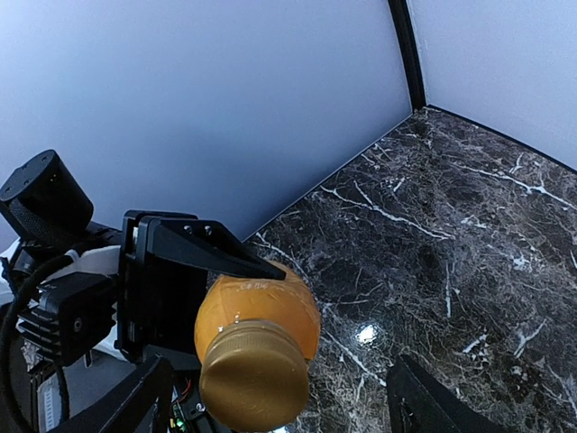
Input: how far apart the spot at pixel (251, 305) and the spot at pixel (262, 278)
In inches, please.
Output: 1 inch
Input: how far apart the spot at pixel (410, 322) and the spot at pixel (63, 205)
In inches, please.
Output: 16 inches
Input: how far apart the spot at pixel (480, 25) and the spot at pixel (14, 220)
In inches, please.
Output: 28 inches
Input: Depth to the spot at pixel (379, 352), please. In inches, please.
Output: 15 inches
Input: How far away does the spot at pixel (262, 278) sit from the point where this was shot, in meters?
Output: 0.16 meters
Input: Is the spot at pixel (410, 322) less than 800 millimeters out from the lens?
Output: Yes
